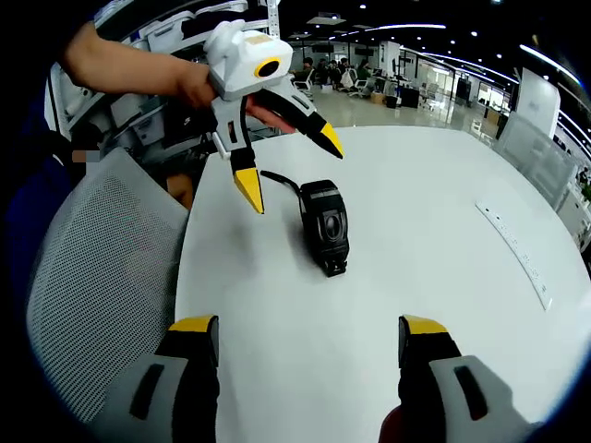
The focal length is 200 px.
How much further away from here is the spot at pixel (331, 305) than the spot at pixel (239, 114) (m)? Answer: Looks like 0.031 metres.
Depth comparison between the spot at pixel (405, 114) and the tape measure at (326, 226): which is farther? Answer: The spot at pixel (405, 114) is deeper.
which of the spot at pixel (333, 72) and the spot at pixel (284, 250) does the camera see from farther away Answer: The more distant is the spot at pixel (333, 72).
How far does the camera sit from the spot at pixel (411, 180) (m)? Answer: I'd say 0.355 metres.
